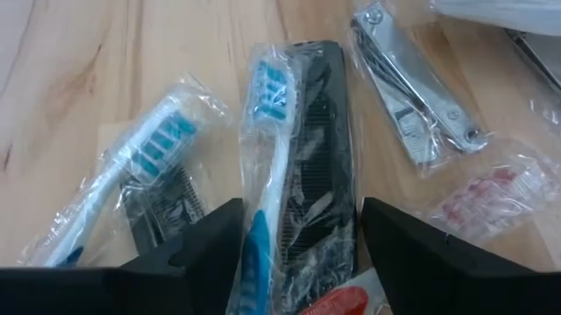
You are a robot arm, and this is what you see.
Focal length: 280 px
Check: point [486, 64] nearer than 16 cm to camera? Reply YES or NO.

YES.

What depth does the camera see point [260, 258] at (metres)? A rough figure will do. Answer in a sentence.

Seen from the camera, point [260, 258] lies at a depth of 0.09 m.

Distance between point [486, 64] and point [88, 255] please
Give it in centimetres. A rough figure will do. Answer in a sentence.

The real-world distance between point [486, 64] and point [88, 255] is approximately 18 cm.

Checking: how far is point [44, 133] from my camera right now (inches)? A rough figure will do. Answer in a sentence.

The z-distance from the camera to point [44, 133] is 5 in.

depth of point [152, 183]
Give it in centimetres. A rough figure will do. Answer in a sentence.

Relative to the camera, point [152, 183] sits at a depth of 11 cm.

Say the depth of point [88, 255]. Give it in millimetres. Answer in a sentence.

Measured from the camera, point [88, 255] is 107 mm away.

